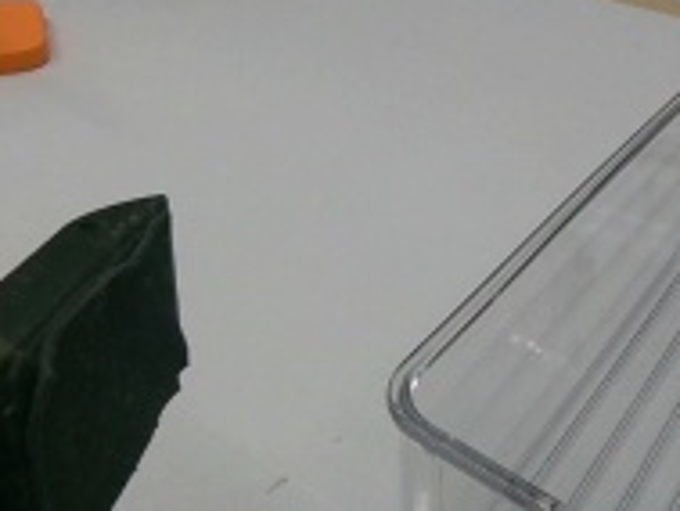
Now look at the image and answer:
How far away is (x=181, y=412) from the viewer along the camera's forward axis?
0.709 ft

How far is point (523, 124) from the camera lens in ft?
1.113

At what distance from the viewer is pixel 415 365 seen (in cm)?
12.5

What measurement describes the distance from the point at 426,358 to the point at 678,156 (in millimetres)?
132

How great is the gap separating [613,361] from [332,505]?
3.59 inches

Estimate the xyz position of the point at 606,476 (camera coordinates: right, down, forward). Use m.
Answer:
(0.067, 0.055, 0.194)

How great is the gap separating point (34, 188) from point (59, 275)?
24.2cm

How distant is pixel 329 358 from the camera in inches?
9.10

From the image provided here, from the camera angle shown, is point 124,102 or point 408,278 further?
point 124,102

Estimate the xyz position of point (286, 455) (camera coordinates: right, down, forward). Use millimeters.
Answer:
(-13, 50, 205)

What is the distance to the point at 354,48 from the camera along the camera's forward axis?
405 mm

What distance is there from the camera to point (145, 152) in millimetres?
322

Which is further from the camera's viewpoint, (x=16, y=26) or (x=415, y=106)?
(x=16, y=26)

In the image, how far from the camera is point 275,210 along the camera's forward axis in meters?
0.290

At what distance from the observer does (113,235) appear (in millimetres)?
86

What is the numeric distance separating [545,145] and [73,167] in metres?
0.191

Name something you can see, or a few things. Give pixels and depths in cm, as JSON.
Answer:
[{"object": "tray", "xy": [656, 354], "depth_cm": 22.6}]

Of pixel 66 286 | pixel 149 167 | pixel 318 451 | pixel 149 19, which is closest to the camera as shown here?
pixel 66 286
